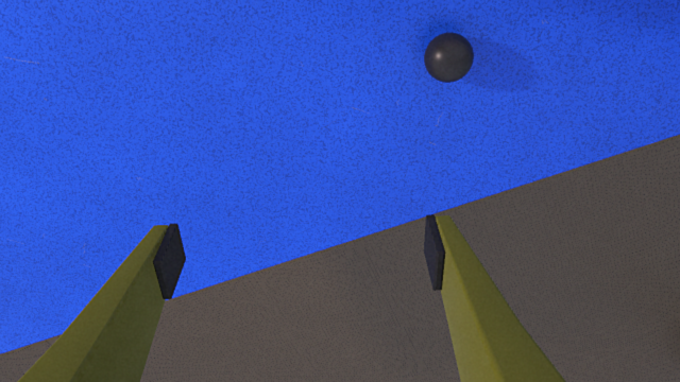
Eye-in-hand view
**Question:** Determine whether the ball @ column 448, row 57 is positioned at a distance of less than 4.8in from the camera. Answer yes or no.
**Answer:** no

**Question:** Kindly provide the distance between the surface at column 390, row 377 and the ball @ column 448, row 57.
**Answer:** 61.9in

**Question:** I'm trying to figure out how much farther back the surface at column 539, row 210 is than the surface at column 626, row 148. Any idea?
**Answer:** 39.9in

